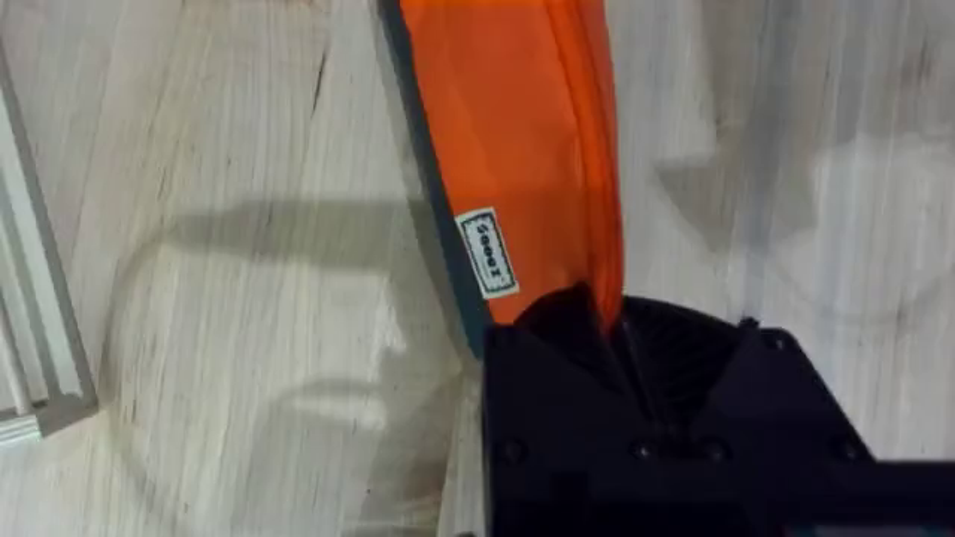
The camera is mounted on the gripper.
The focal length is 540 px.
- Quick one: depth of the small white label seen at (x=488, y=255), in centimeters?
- 20.9 centimeters
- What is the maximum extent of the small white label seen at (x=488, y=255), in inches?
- 1.4 inches
